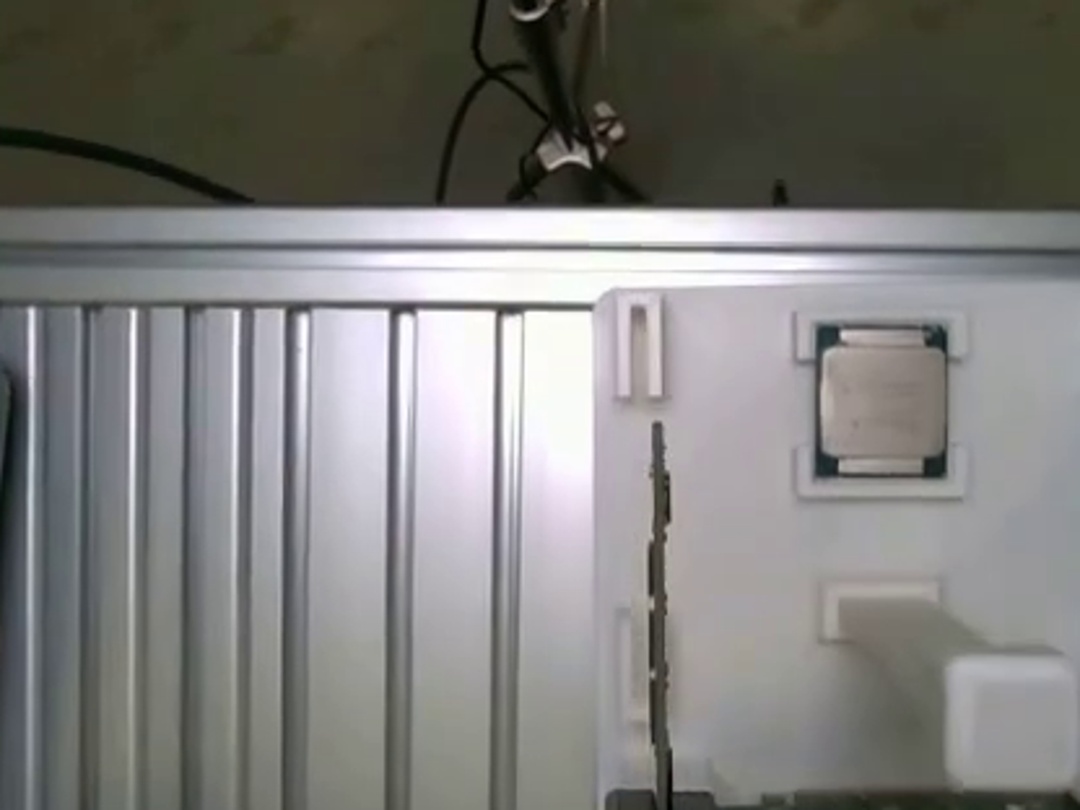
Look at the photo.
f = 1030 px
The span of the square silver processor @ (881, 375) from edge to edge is 4.2 centimeters.
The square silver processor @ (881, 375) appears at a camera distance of 34.5 centimeters.
